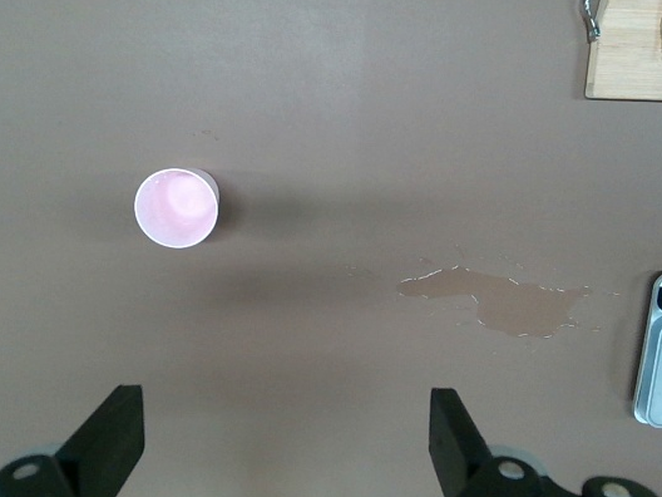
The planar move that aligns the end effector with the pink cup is 0.148m to the left and 0.046m up.
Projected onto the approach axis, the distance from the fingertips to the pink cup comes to 0.371m.
